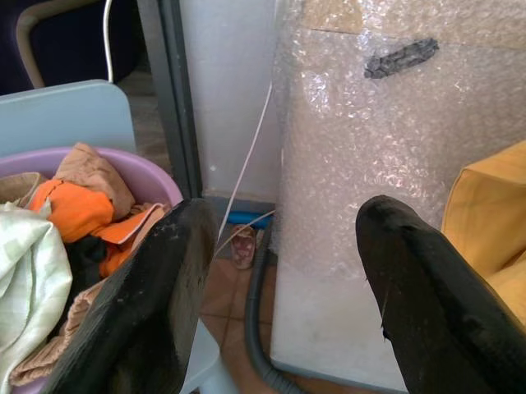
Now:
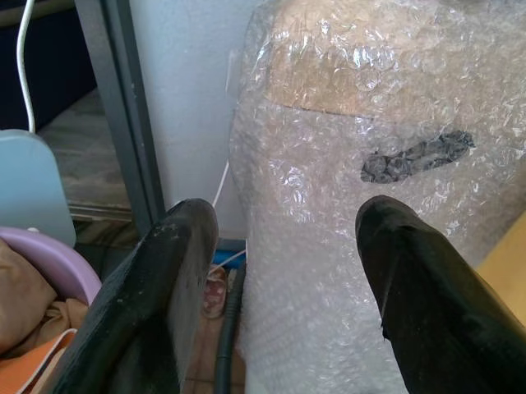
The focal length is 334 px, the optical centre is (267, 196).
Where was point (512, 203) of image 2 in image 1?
[466, 91]
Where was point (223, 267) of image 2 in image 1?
[252, 226]
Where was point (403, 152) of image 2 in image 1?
[391, 54]
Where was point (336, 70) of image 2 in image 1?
[347, 0]
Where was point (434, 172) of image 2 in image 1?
[412, 69]
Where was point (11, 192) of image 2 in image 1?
[97, 129]
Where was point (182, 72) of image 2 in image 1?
[220, 45]
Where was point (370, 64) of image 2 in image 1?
out of view
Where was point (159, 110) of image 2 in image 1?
[198, 80]
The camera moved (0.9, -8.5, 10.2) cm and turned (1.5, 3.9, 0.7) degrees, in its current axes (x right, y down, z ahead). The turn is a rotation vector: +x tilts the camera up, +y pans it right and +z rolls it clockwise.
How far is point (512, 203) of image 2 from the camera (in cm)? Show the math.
Same point in image 1: (466, 91)
Lens distortion: small
Corrected for the turn = (466, 91) rotated by (-1.5, -3.9, -0.7) degrees = (434, 102)
Parallax in y = 102 - 203 = -101 px
Pixels from centre = 102 - 196 = -94 px
Depth = (focal length × move down - pixels from centre × move ahead) / parallax = (334 × (-8.5) - (-94) × 10.2) / (-101) = (-2839 - (-958.8)) / (-101) = -1880.2 / (-101) = 18.6 cm
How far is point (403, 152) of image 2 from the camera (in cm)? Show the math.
Same point in image 1: (391, 54)
Lens distortion: small
Corrected for the turn = (391, 54) rotated by (-1.5, -3.9, -0.7) degrees = (363, 66)
Parallax in y = 66 - 152 = -86 px
Pixels from centre = 66 - 196 = -130 px
Depth = (focal length × move down - pixels from centre × move ahead) / parallax = (334 × (-8.5) - (-130) × 10.2) / (-86) = (-2839 - (-1326)) / (-86) = -1513 / (-86) = 17.6 cm
